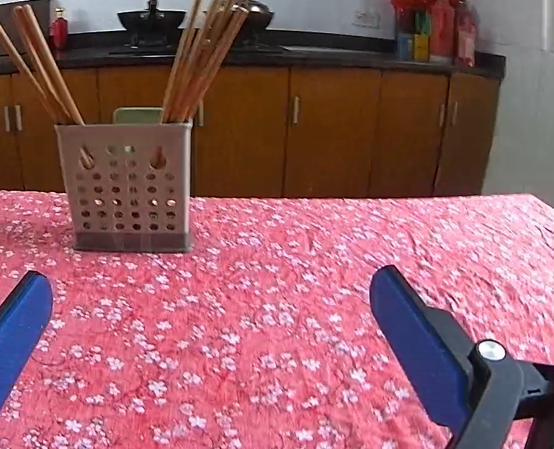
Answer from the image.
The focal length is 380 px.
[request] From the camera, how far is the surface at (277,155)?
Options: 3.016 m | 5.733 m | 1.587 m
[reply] 1.587 m
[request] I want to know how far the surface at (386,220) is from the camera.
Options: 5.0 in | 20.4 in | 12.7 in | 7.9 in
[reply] 20.4 in
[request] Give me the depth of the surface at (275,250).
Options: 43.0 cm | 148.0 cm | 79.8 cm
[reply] 43.0 cm
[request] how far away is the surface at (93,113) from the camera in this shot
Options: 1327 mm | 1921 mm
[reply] 1327 mm
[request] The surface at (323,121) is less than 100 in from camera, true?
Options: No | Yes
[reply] Yes
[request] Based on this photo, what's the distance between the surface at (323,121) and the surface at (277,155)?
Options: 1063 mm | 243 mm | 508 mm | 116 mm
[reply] 243 mm
